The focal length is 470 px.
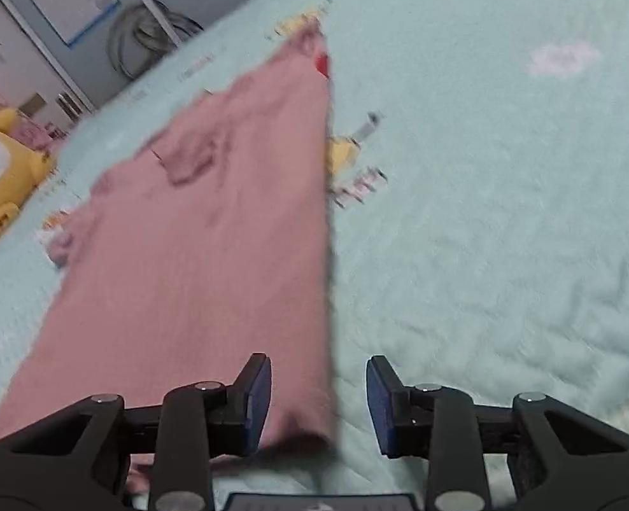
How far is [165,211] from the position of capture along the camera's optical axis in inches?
18.08

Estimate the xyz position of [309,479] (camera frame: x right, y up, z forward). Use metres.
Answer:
(-0.002, -0.089, 0.173)

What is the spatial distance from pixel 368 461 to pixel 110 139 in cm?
104.8

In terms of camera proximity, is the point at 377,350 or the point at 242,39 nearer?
the point at 377,350

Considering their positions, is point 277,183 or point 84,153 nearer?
point 277,183

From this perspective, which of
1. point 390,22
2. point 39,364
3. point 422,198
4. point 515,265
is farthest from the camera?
point 390,22

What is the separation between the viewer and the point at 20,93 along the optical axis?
2.040 meters

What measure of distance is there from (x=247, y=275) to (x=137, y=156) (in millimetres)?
498

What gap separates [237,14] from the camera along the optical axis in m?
1.318

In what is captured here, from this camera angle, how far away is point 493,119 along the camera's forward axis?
0.265 metres

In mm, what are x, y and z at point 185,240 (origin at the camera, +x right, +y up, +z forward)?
(-106, 12, 380)

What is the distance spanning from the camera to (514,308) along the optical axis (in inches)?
6.79

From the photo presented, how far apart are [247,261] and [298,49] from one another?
39.6 cm

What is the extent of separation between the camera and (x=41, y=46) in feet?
7.356

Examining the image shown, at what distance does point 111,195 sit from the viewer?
63.6cm

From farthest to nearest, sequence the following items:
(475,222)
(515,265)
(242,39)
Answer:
(242,39), (475,222), (515,265)

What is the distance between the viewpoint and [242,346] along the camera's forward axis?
24.0cm

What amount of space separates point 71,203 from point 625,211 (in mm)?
874

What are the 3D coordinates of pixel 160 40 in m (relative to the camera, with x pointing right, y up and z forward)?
(-0.852, 1.184, 2.331)

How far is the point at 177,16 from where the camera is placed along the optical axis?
2.256 m

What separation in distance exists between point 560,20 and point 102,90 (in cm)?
271.5

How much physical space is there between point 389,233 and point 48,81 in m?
2.740
